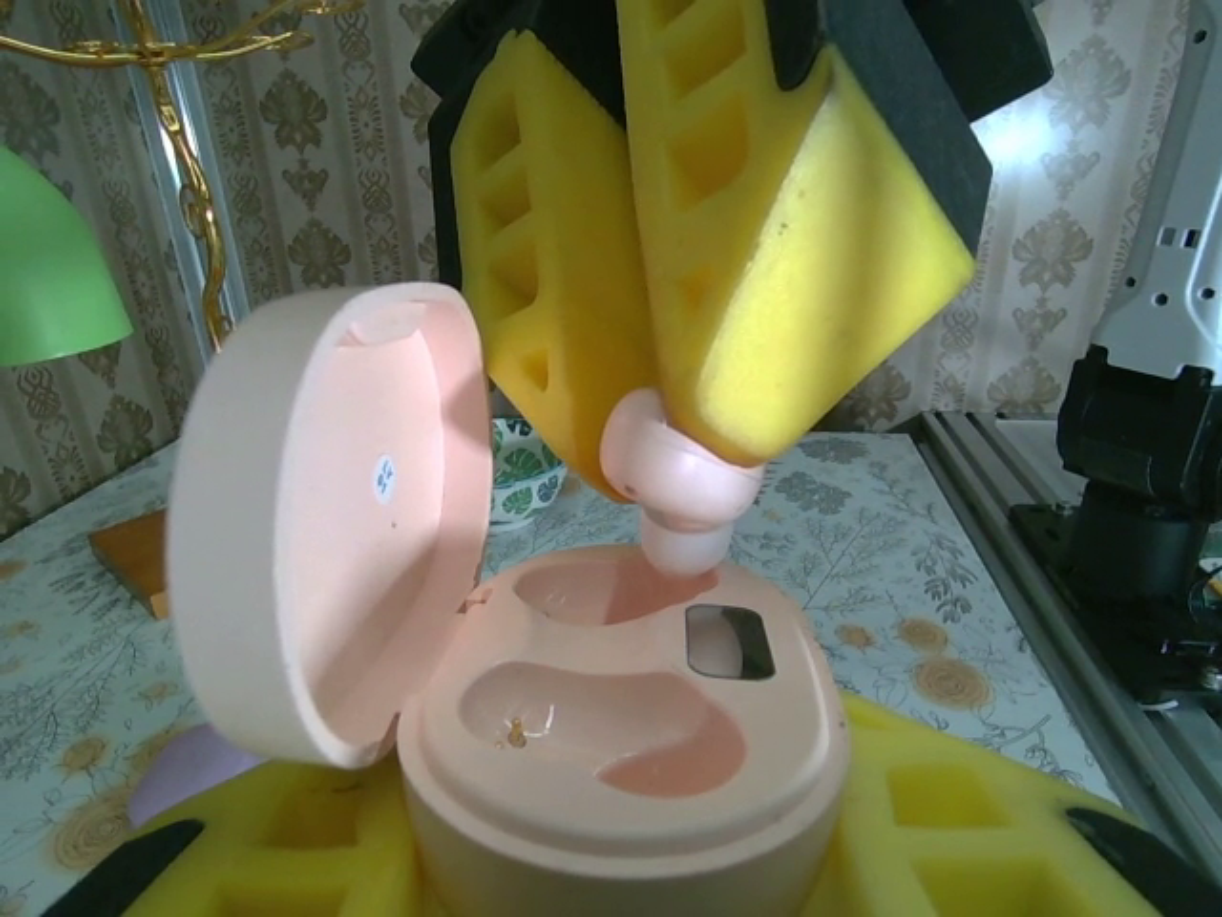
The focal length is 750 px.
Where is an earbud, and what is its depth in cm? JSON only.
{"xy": [674, 478], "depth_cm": 8.0}
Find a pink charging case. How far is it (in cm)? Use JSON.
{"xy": [631, 746], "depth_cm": 6.7}
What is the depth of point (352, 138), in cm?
70.8
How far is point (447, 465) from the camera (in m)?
0.095
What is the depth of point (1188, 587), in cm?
41.4
